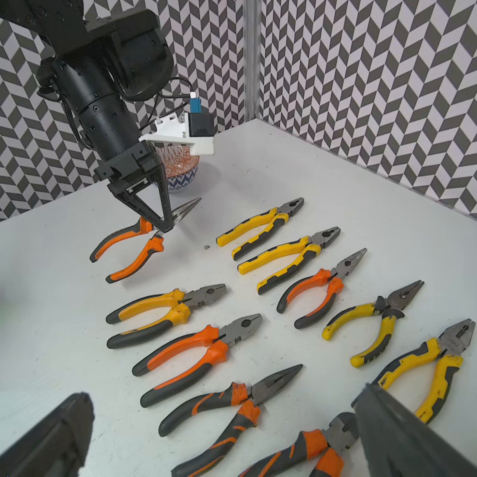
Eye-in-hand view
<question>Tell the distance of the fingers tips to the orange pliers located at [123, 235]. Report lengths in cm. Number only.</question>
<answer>31.4</answer>
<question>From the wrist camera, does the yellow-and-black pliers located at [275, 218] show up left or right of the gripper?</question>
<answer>right</answer>
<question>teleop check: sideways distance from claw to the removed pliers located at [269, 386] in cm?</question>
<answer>6.6 to the right</answer>
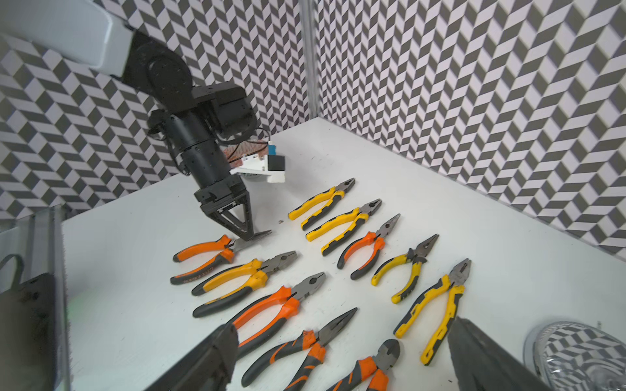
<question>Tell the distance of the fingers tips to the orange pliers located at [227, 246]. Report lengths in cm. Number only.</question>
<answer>34.7</answer>
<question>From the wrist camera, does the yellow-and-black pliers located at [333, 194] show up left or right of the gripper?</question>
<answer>right</answer>
